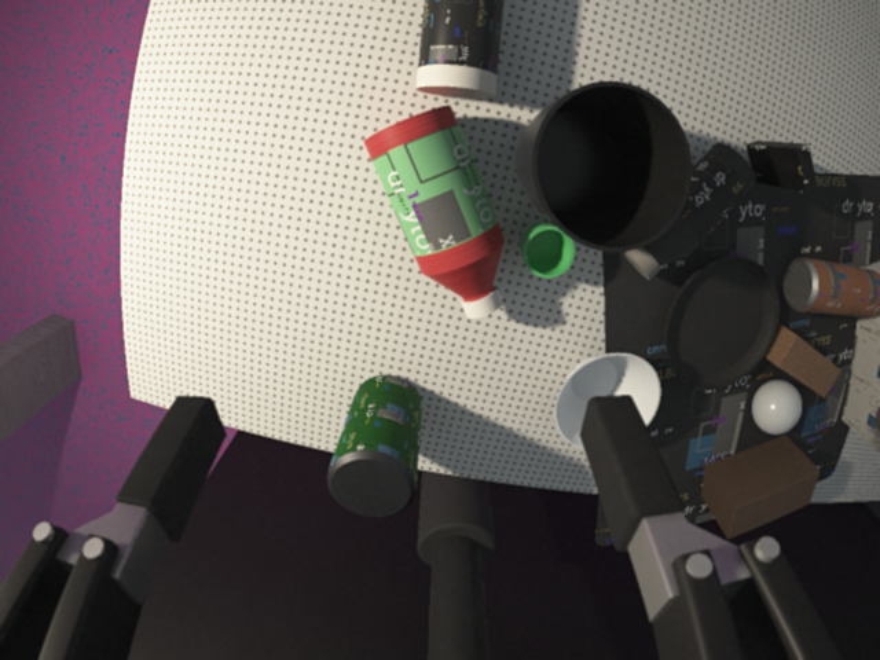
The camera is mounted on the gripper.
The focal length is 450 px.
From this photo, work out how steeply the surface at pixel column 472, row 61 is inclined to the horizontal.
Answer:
19 deg
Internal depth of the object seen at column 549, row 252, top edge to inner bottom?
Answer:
0.032m
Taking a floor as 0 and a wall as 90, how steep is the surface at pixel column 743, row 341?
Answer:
0 deg
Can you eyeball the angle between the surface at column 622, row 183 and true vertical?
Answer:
7 deg
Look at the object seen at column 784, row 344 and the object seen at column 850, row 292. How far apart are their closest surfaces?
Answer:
0.024m
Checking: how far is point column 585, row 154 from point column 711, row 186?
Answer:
0.105m
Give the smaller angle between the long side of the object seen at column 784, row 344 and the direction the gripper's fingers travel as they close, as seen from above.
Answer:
24 deg
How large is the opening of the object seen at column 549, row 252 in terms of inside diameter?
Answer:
0.035m
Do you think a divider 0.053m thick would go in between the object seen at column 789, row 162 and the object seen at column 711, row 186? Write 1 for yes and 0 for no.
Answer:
0
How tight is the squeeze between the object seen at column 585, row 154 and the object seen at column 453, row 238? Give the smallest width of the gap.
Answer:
0.026m
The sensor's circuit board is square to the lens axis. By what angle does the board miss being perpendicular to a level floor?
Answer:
68 deg
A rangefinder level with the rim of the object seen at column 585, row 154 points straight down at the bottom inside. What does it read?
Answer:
0.105m
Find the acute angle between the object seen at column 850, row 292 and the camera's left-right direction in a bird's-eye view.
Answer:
2 deg
